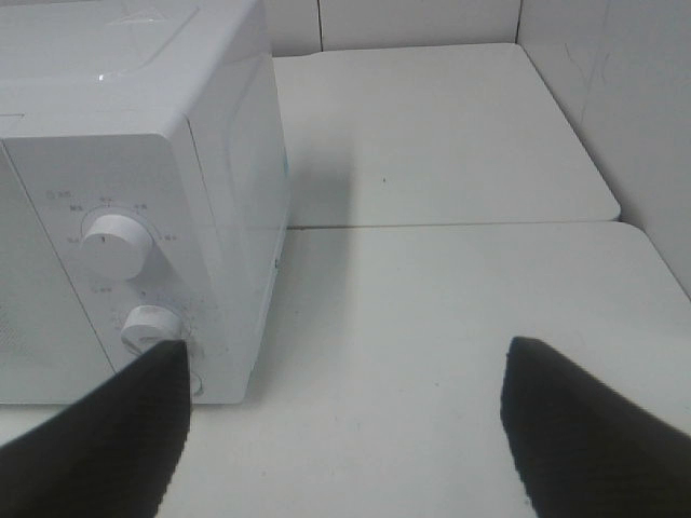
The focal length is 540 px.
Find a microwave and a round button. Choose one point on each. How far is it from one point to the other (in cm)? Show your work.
Microwave: at (145, 189), depth ≈ 31.0 cm
Round button: at (116, 245), depth ≈ 31.4 cm
Difference across the image ≈ 3.7 cm
Depth difference = 31.4 − 31.0 = 0.4 cm
Straight-line distance = √(difference across the image² + depth difference²) = √(3.7² + 0.4²) = 3.7 cm
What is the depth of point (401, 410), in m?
0.434
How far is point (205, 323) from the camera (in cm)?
37.8
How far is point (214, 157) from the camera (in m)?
0.363
